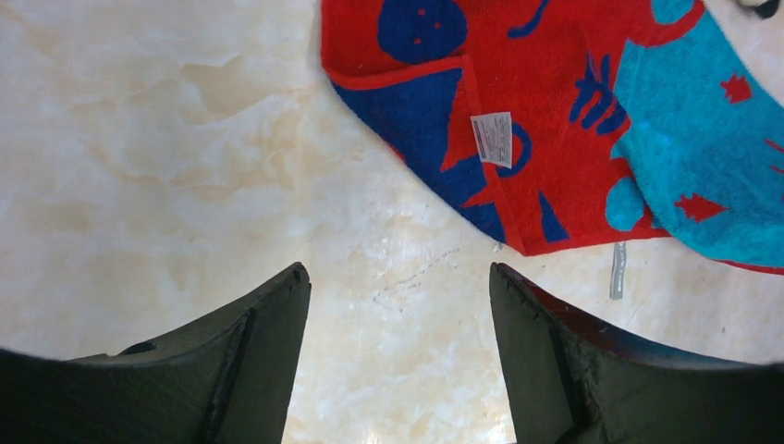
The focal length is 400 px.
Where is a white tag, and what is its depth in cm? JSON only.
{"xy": [491, 125], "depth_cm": 26.3}
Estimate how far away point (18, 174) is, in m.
0.179
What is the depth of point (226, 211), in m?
0.215
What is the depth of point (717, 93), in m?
0.341
